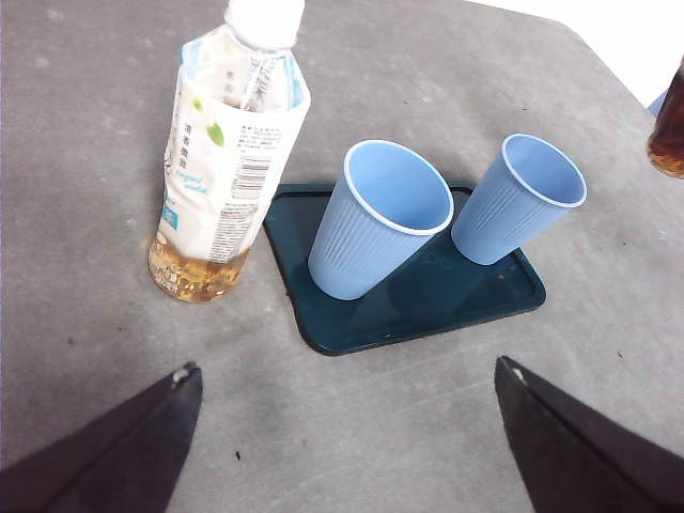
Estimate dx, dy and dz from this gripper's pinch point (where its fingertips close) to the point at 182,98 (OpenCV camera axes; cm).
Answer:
(-8.1, -10.5, 10.9)

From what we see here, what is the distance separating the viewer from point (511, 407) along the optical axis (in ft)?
0.358

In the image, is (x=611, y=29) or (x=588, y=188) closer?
(x=588, y=188)

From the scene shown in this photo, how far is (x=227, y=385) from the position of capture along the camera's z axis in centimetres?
32.9

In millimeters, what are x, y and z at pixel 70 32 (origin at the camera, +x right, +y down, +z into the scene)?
(-264, -212, 459)

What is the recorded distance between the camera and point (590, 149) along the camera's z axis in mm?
757

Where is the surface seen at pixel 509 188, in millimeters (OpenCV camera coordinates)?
(138, -59, 421)

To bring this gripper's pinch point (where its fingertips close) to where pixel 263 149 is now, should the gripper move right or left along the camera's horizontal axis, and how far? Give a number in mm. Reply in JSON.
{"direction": "left", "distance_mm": 44}

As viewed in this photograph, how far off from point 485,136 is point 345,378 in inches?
16.75

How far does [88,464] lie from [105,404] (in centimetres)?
24.6

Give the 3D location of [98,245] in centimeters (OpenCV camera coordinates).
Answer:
(-18.0, -0.8, 35.0)

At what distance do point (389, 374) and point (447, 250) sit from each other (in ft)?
0.529

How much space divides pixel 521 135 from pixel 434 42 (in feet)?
1.252

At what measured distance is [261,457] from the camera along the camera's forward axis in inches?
12.27

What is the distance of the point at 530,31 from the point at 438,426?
872 mm

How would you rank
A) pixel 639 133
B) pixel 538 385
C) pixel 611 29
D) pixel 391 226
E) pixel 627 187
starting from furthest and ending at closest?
pixel 611 29 → pixel 639 133 → pixel 627 187 → pixel 391 226 → pixel 538 385

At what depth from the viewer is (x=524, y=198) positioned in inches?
16.36

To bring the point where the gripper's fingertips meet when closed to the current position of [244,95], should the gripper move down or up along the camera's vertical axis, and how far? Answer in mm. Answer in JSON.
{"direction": "up", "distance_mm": 105}

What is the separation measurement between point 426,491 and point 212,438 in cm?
15.3

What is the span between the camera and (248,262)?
392mm

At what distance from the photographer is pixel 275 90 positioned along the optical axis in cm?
23.2

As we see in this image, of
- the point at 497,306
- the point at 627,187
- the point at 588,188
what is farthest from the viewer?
the point at 627,187

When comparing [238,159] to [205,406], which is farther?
[205,406]

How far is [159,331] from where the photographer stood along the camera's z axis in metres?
0.332

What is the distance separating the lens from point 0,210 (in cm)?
33.6

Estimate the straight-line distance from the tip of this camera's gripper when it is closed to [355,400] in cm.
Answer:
24.8

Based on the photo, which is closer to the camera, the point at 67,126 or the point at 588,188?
the point at 67,126
